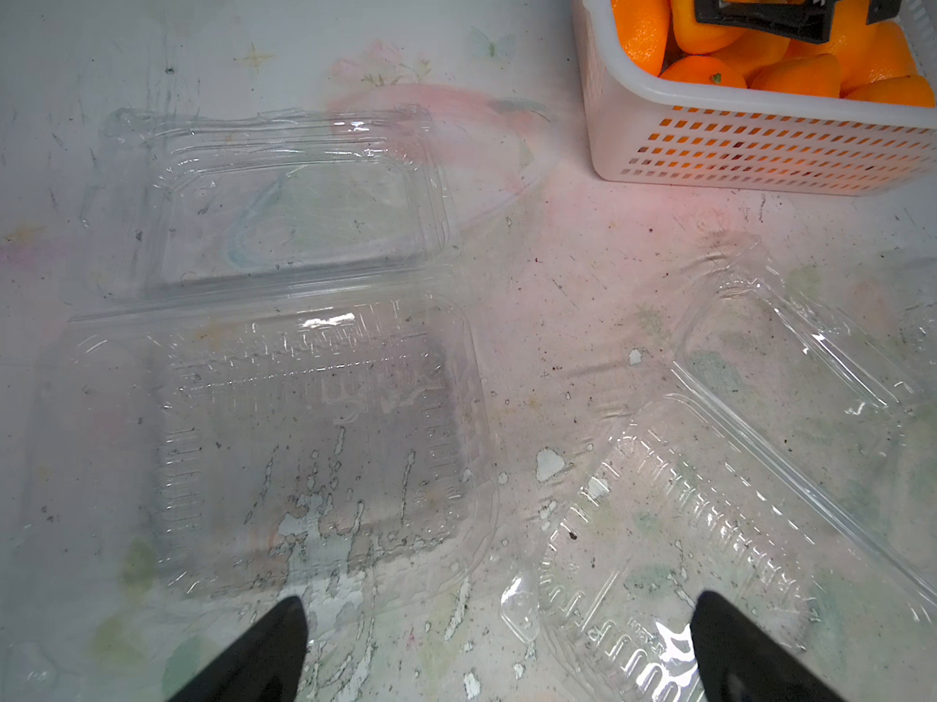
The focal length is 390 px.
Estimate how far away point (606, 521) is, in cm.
25.6
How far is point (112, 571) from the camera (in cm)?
21.4
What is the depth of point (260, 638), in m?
0.08
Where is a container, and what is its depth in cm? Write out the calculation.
Pixel: (260, 430)
Opposite edges: (249, 119), (250, 621)
Size in pixels = √((250 − 249)² + (621 − 119)²) = 502 px
Physical size ≈ 31.8 cm
Distance = focal length × physical size ÷ size in pixels = 390 × 31.8 ÷ 502 = 24.7 cm
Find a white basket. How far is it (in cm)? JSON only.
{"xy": [670, 133], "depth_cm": 25.5}
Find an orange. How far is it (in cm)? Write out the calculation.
Pixel: (697, 69)
Opposite edges: (669, 66), (739, 73)
Size in pixels = √((739 − 669)² + (73 − 66)²) = 70 px
Physical size ≈ 5.2 cm
Distance = focal length × physical size ÷ size in pixels = 390 × 5.2 ÷ 70 = 29.0 cm
